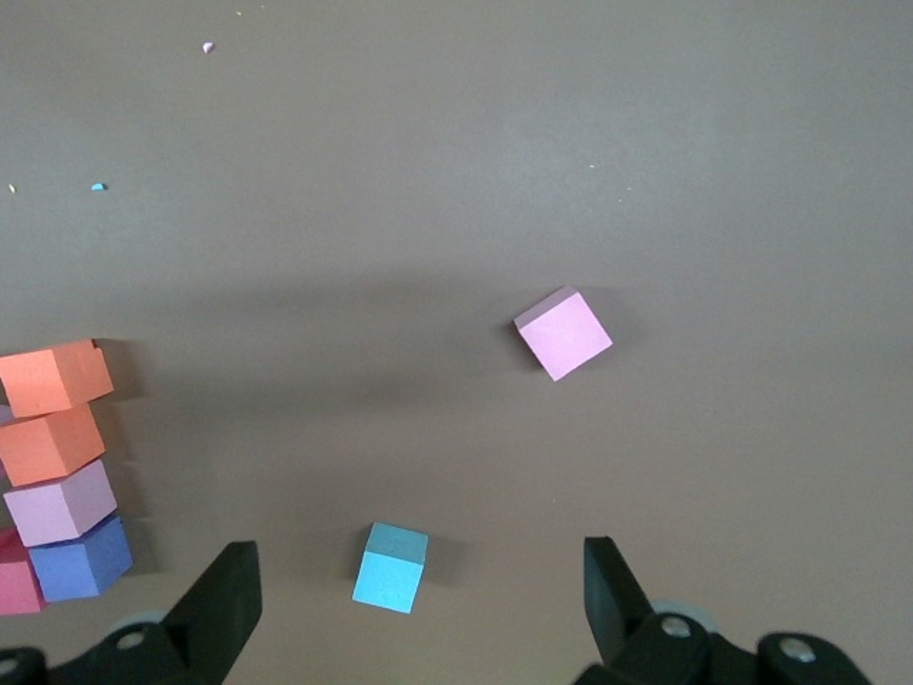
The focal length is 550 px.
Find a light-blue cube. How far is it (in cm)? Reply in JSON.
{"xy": [390, 565], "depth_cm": 55.2}
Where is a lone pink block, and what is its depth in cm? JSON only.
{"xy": [564, 333], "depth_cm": 49.5}
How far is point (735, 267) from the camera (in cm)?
53.7
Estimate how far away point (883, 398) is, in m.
0.56
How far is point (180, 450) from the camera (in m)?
0.59
